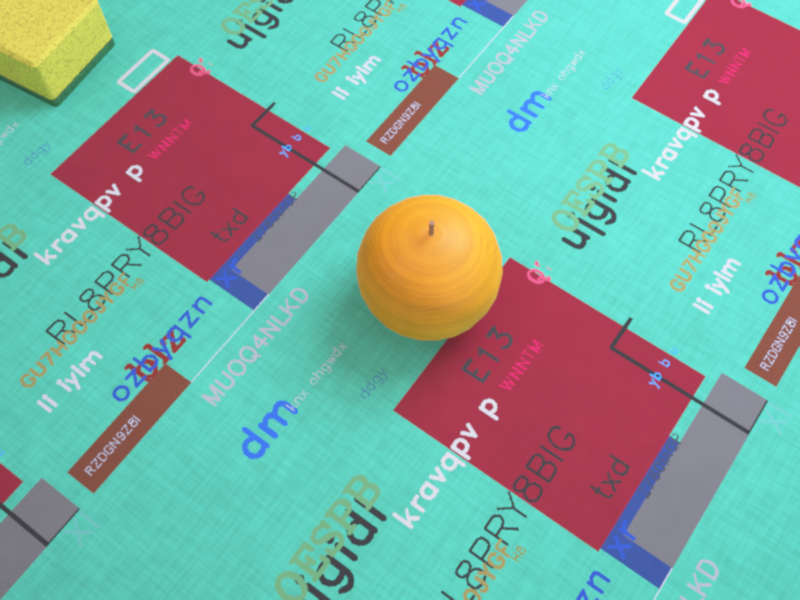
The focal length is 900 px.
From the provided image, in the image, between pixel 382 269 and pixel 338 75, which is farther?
pixel 338 75

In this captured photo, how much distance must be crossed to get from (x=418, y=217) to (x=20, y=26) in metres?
0.28

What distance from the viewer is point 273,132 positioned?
538 millimetres

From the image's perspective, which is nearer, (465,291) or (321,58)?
(465,291)

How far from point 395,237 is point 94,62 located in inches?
10.01

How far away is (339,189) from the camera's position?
0.52 m

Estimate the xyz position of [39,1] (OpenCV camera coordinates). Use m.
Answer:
(-0.214, -0.177, 0.533)

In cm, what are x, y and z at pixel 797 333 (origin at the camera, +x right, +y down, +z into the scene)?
(21.2, 1.8, 48.0)

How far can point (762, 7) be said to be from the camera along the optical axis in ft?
1.91

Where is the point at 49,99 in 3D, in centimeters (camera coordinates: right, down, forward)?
(-21.1, -12.1, 54.2)

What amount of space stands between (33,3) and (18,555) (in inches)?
12.48

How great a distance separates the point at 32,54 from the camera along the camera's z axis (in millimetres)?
515

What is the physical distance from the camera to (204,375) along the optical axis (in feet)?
1.54

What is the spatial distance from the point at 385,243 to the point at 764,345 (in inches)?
8.33

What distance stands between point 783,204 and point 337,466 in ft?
0.97

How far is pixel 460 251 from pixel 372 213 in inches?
3.97

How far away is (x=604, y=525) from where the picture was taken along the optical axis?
43.5 cm

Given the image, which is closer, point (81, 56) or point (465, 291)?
point (465, 291)

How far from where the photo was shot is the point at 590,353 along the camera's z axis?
47.5 centimetres

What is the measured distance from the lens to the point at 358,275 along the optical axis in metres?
0.45

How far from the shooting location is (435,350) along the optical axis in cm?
47.6
